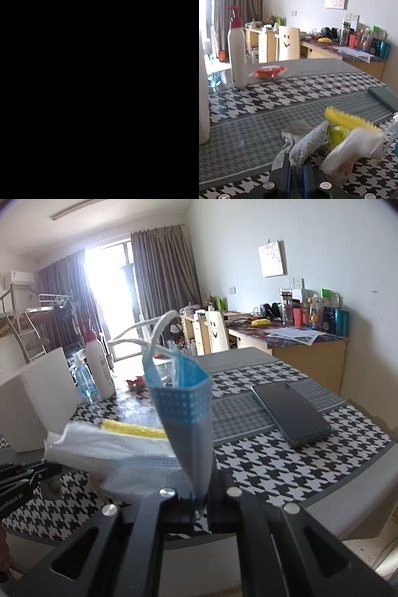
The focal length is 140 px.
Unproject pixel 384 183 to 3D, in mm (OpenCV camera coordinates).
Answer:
(125, 113, 153)

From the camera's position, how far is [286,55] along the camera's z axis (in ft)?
4.15

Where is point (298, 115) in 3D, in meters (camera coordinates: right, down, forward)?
(0.001, 0.030, 0.266)

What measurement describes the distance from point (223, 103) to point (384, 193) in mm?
333

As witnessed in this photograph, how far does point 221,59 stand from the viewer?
2.86 meters

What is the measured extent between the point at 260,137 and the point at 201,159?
101mm

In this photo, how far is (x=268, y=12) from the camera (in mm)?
2822

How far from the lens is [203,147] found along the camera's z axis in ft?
0.59

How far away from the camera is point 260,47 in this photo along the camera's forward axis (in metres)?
1.98

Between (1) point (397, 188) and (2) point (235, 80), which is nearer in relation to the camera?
(1) point (397, 188)

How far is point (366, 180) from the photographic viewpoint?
0.16m

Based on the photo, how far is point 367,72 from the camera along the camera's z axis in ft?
2.94

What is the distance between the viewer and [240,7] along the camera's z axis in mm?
2848

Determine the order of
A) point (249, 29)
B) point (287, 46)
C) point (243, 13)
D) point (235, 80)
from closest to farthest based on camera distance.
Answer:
point (235, 80)
point (287, 46)
point (249, 29)
point (243, 13)

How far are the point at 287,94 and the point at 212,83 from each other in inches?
8.14

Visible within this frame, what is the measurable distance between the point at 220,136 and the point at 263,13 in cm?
374.9

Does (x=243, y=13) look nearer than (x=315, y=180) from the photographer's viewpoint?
No

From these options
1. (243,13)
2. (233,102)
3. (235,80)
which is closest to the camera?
(233,102)

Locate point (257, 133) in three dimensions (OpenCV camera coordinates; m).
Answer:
(-0.065, 0.053, 0.217)

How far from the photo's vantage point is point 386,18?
910 mm

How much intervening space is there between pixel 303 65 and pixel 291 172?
465 mm

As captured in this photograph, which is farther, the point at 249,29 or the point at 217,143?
the point at 249,29

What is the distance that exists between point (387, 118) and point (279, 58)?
1.27 m
